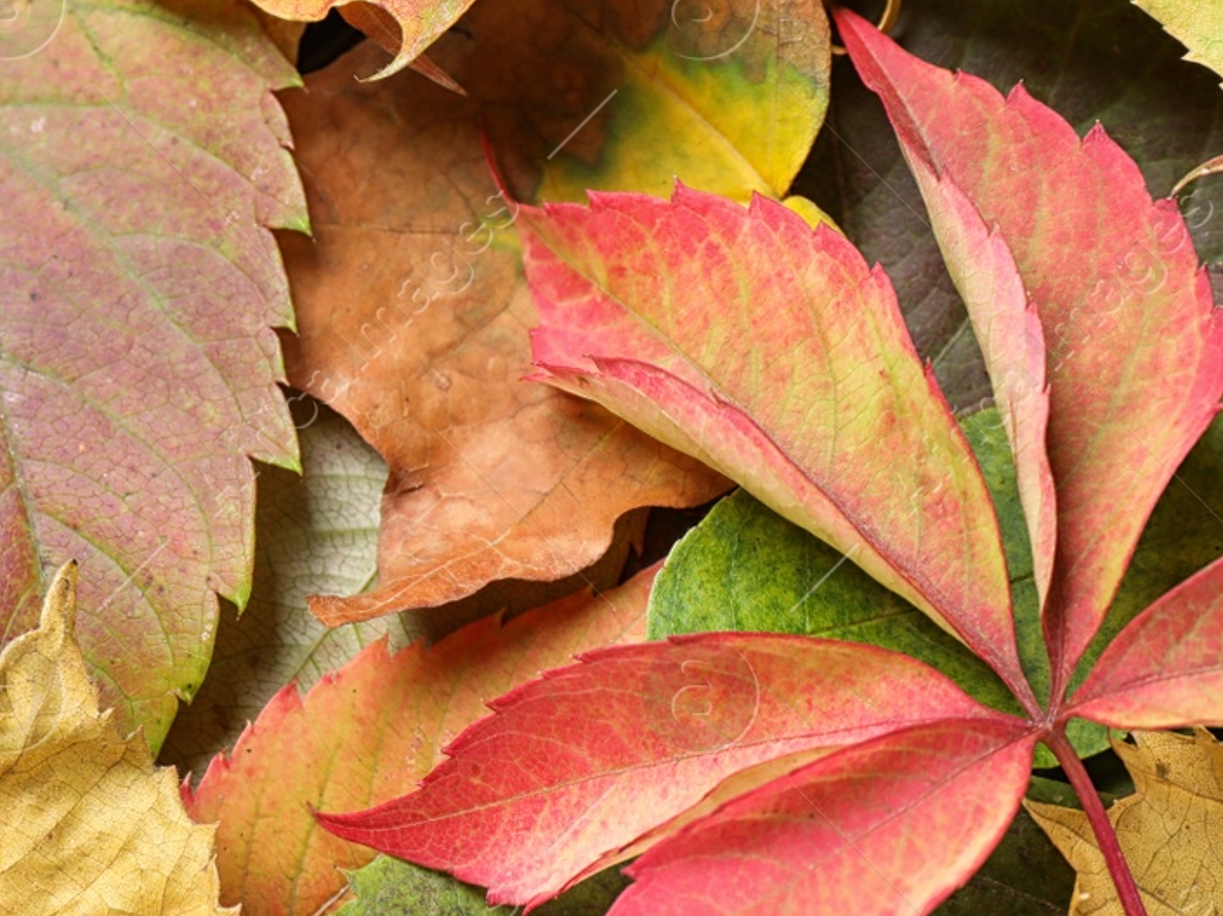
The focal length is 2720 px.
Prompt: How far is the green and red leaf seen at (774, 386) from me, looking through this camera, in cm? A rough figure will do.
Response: 27 centimeters

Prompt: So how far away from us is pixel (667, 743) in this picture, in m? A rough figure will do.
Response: 0.26 meters

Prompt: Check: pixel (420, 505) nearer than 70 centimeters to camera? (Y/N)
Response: Y

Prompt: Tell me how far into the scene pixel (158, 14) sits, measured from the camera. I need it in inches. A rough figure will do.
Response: 12 inches

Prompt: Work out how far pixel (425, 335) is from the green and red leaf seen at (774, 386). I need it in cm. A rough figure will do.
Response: 5 centimeters

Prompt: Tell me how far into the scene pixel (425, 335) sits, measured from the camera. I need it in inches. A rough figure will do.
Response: 12 inches

